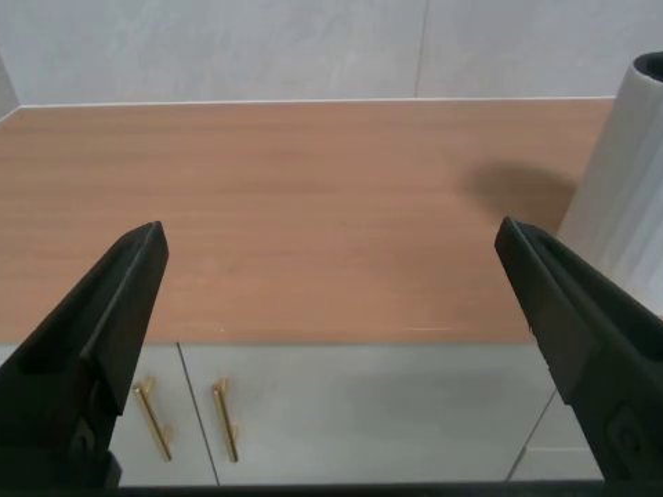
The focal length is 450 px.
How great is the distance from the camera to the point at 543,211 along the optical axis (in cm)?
55.4

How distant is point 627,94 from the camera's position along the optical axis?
38.5cm

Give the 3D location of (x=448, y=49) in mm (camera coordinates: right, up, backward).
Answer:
(210, 365, -839)

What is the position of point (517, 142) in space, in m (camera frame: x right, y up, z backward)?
(0.291, 0.167, -0.732)

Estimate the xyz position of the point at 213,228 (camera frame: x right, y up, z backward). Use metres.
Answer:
(-0.137, 0.023, -0.508)

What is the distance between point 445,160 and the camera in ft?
2.197

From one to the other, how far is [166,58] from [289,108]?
9.45 inches

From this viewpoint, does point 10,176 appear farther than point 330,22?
No

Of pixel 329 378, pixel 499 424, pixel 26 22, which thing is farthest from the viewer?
pixel 26 22

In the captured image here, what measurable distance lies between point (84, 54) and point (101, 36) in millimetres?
49

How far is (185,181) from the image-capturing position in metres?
0.599

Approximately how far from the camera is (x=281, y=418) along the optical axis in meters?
0.490

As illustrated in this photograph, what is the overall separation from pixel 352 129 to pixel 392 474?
53.0 cm

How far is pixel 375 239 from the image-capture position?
1.646 feet

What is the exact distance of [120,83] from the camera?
2.697 ft

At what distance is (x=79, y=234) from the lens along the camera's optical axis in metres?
0.493

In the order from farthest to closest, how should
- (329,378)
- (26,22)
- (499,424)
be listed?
(26,22), (499,424), (329,378)

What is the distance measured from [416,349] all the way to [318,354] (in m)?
0.091

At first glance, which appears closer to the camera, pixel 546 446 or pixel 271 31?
pixel 546 446

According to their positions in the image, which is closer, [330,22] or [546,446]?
[546,446]

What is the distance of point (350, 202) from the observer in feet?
1.853

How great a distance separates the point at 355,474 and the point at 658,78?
52.6cm

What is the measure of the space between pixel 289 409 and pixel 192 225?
0.233 metres
